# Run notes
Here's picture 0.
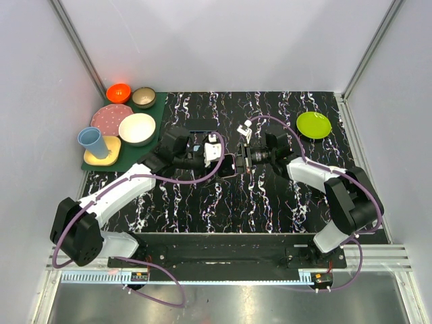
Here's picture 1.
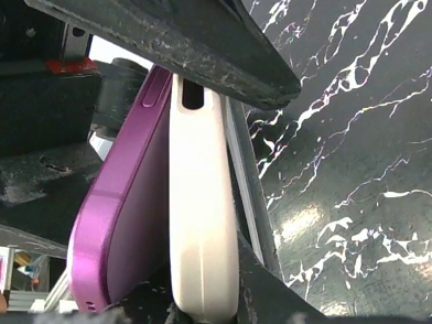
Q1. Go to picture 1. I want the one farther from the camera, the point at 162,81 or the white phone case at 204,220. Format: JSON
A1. {"estimate": "point at 162,81"}

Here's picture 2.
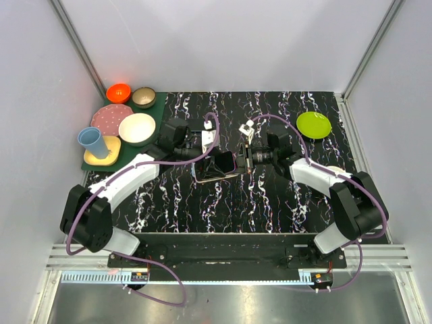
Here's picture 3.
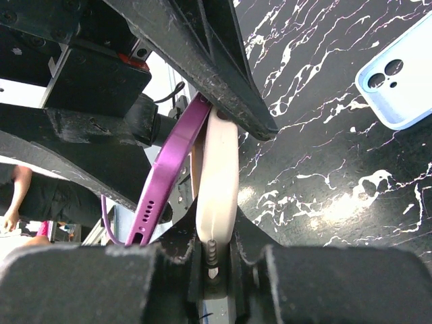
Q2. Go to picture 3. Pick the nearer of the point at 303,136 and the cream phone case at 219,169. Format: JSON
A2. {"estimate": "cream phone case at 219,169"}

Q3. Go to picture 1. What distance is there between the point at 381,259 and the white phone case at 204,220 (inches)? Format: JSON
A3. {"estimate_in": 9.5}

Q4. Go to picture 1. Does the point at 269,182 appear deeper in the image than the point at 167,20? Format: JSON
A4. {"estimate": true}

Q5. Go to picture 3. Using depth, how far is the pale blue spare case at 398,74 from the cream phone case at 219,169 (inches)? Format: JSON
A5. {"estimate_in": 9.6}

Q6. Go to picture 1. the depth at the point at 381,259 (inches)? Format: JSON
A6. {"estimate_in": 11.1}

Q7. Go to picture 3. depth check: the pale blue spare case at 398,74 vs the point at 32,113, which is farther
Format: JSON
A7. {"estimate": "pale blue spare case at 398,74"}

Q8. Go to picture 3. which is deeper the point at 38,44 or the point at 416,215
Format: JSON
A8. {"estimate": "point at 416,215"}

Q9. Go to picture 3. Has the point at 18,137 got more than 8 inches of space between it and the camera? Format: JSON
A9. {"estimate": false}

